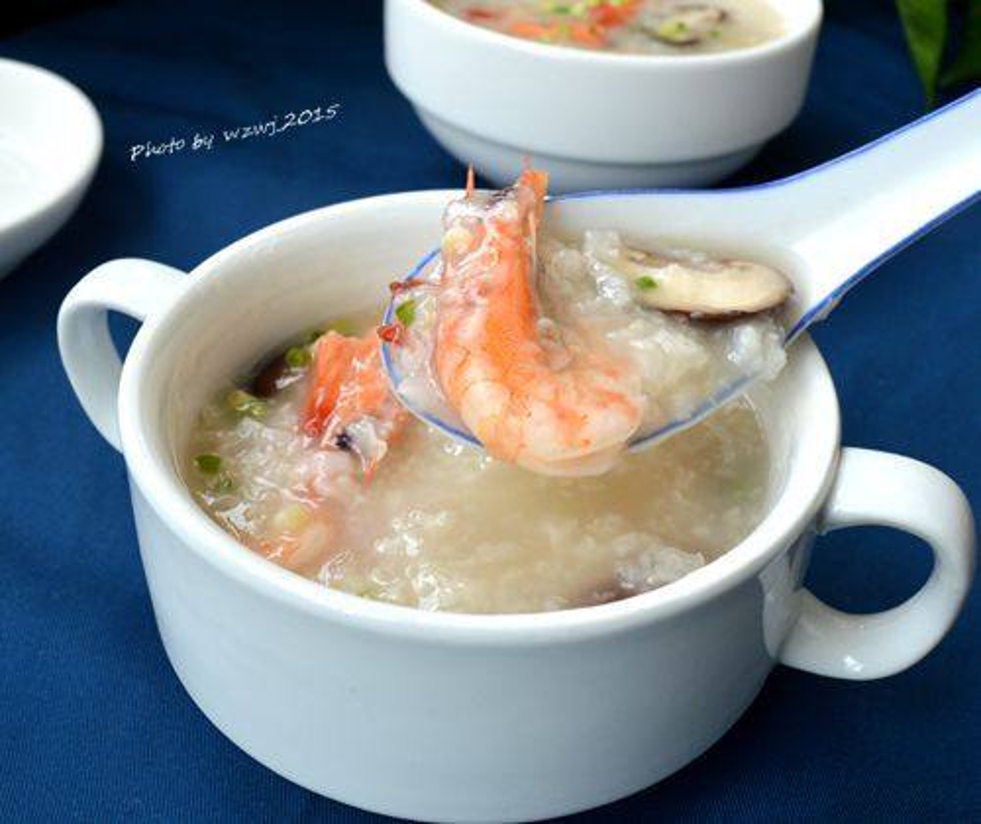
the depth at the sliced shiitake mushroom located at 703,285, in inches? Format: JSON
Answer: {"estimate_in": 14.5}
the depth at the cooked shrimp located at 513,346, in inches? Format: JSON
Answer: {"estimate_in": 13.5}
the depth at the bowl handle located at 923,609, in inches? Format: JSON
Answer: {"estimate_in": 13.6}
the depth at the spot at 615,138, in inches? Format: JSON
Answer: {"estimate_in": 18.8}
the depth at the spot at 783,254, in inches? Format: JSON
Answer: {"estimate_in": 15.1}
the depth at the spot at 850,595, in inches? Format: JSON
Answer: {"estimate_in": 15.7}
